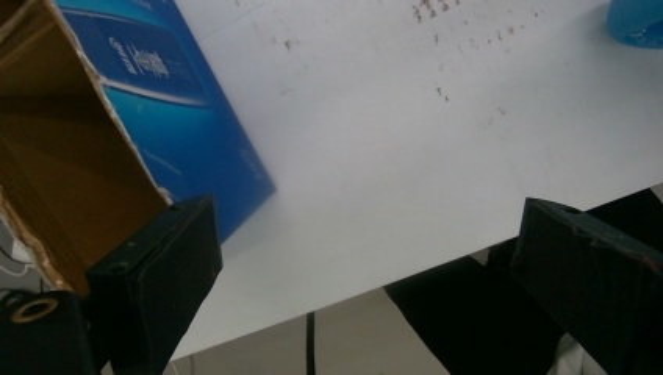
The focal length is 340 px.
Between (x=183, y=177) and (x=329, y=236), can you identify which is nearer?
(x=183, y=177)

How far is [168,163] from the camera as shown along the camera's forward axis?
0.631ft

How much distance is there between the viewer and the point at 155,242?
0.071 meters

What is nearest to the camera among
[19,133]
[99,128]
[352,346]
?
[19,133]

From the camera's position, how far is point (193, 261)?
0.083 meters

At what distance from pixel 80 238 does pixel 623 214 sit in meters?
0.557

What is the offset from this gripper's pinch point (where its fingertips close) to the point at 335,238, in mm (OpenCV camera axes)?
(-6, 45, 239)

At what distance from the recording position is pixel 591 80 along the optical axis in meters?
0.295

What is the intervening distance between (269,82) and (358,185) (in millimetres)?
130

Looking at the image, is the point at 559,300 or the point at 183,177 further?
the point at 183,177

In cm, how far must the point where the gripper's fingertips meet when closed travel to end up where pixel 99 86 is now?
14.8

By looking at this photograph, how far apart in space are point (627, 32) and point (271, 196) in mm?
321

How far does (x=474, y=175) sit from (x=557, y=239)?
260 mm

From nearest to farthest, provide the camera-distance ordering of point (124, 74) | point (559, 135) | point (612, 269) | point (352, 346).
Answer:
point (612, 269) < point (124, 74) < point (559, 135) < point (352, 346)

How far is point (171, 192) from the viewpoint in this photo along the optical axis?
18.4 centimetres

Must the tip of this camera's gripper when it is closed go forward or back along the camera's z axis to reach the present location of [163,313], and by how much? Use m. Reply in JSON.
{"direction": "back", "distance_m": 0.044}

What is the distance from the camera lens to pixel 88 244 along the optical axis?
0.761 ft

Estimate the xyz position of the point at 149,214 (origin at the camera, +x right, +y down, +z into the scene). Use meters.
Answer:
(-0.160, 0.023, 0.296)

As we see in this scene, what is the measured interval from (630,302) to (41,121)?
32.1 cm

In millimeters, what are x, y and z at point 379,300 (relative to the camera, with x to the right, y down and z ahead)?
(156, 373, 1121)

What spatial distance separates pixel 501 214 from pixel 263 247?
0.244 meters

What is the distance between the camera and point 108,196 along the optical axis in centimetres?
26.4

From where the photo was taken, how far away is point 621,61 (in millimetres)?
289

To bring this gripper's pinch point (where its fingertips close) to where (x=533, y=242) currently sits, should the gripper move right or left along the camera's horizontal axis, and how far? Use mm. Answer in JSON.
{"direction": "right", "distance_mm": 43}

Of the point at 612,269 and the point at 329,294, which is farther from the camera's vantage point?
the point at 329,294

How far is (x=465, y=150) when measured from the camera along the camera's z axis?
1.047 feet

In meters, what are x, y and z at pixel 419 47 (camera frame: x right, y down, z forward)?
(0.078, -0.125, 0.300)
